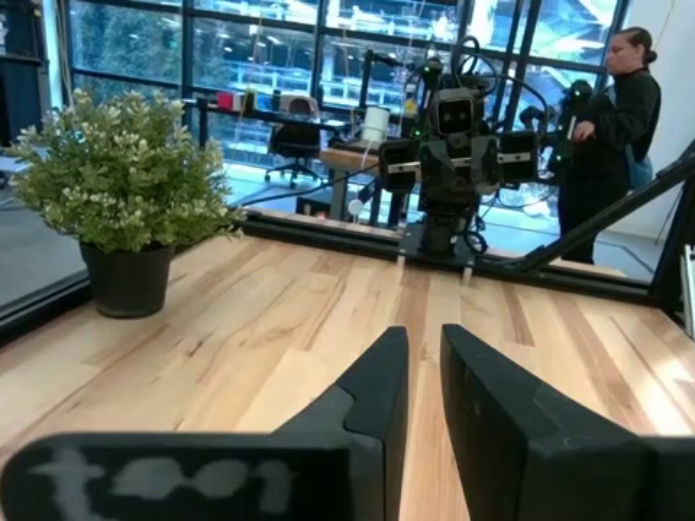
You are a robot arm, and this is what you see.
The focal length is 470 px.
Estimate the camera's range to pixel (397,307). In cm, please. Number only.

59.9

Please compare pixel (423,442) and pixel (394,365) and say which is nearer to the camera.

pixel (394,365)

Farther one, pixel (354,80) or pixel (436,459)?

pixel (354,80)

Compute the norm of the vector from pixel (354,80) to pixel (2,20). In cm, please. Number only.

256.5

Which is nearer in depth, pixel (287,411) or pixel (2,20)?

pixel (287,411)

